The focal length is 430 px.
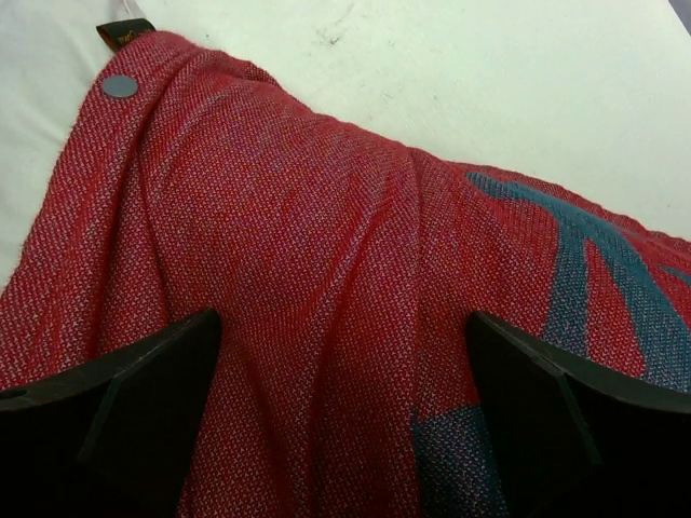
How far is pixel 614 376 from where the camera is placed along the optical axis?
86mm

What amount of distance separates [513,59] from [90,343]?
0.348 metres

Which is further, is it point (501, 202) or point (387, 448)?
point (501, 202)

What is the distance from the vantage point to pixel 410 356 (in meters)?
0.133

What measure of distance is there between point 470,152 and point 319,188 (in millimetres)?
200

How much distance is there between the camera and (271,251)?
14.6cm

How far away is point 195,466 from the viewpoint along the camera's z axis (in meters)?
0.121

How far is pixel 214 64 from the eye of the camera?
0.187 m

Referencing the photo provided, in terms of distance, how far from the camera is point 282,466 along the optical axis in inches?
5.02

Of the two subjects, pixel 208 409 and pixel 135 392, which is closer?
pixel 135 392

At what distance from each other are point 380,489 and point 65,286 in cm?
11.5

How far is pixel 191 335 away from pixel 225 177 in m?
0.063

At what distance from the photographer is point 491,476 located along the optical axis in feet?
0.394

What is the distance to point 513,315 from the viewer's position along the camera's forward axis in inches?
5.71

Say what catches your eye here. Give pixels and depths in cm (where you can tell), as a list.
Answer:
- small dark tag (124, 32)
- snap (119, 85): 16.2 cm

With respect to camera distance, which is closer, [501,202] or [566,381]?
[566,381]

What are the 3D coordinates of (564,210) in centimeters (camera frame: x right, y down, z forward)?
(9.0, -1.9, 17.3)

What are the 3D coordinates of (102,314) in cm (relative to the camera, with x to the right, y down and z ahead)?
(-7.7, 1.8, 13.5)
